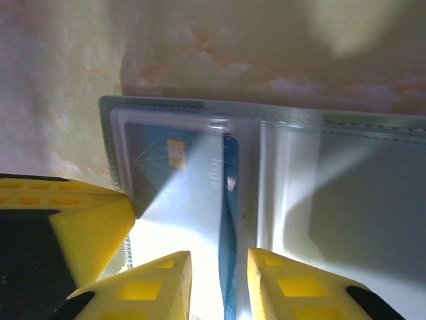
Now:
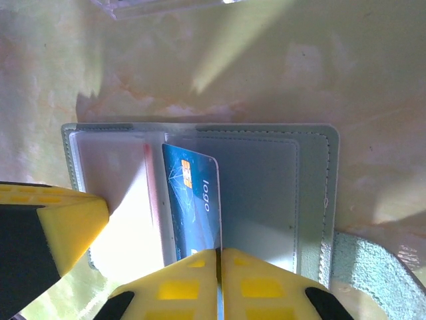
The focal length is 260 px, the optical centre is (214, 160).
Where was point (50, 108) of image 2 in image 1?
[84, 71]
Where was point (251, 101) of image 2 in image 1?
out of view
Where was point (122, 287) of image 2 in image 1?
on the gripper
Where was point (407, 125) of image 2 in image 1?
out of view
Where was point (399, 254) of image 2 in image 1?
out of view
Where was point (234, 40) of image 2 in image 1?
out of view
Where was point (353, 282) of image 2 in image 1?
out of view
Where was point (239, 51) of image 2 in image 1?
out of view
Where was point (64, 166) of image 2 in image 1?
[99, 146]
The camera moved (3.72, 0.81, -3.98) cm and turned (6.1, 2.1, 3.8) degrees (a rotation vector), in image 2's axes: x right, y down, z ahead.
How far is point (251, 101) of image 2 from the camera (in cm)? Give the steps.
Same point in image 1: out of view, so can't triangulate
Estimated depth ~ 10.5 cm
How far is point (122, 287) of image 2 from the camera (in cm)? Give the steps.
Same point in image 1: it moves with the camera, so can't triangulate
Estimated depth ~ 6.6 cm
